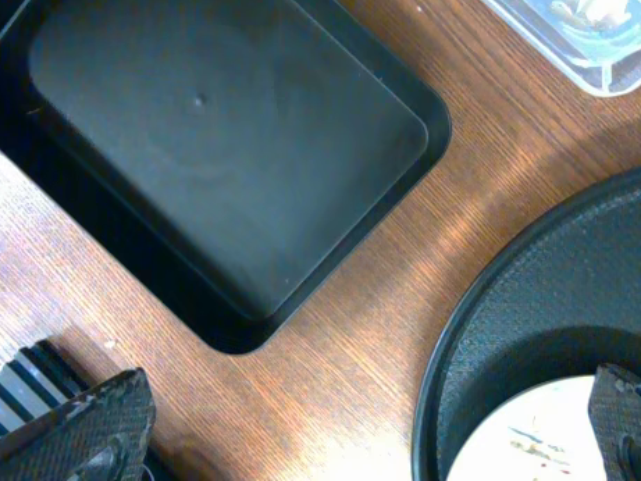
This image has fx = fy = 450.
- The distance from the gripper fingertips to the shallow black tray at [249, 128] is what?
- Close to 22.3 cm.
